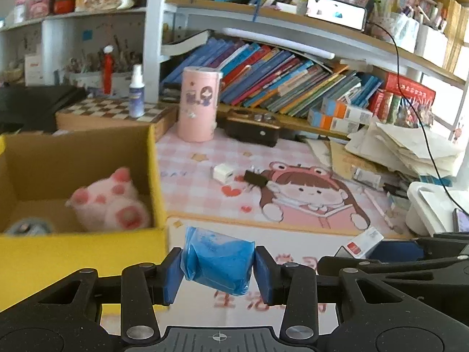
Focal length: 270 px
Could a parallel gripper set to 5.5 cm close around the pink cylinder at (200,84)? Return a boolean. false
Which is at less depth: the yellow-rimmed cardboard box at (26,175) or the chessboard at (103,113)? the yellow-rimmed cardboard box
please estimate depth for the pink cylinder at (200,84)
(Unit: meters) 0.532 m
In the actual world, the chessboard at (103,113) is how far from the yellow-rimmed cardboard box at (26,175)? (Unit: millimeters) 292 mm
